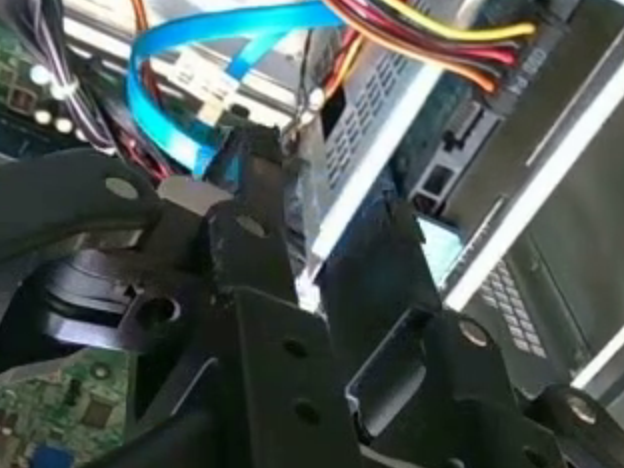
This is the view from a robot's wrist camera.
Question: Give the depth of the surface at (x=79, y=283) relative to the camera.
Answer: It's 4.1 in away.

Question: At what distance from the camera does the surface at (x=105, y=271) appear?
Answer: I'd estimate 4.1 in.

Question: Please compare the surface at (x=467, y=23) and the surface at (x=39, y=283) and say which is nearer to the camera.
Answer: Should be the surface at (x=39, y=283).

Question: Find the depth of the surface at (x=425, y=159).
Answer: It's roughly 8.0 in from the lens.

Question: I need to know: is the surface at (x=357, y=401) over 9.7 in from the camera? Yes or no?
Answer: No

